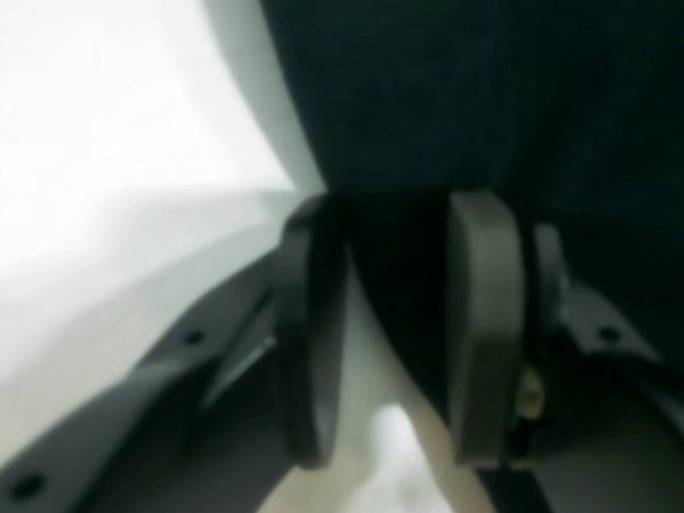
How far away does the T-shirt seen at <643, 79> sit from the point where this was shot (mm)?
About 114 millimeters from the camera.
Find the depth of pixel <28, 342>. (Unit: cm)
Looks like 11.1 centimeters.
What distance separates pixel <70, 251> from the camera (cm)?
That's 11.2 centimeters.
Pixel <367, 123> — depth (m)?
The camera is 0.108 meters from pixel <367, 123>.
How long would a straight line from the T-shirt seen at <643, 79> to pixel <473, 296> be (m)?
They're about 0.062 meters apart.
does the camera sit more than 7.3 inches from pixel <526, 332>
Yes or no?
No.
